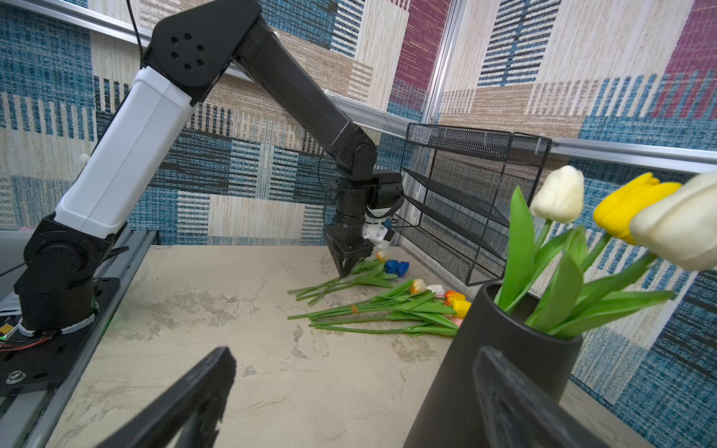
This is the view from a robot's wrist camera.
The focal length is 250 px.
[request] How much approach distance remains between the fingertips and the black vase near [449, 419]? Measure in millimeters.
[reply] 55 millimeters
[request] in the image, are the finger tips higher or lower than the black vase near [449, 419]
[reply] higher
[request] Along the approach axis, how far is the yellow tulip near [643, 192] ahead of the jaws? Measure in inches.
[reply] 3.7 inches
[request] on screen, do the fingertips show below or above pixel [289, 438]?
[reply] above
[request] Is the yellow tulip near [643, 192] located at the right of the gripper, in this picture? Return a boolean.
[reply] true
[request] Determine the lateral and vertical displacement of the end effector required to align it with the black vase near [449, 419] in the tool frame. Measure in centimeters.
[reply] right: 8.0 centimeters, down: 14.5 centimeters
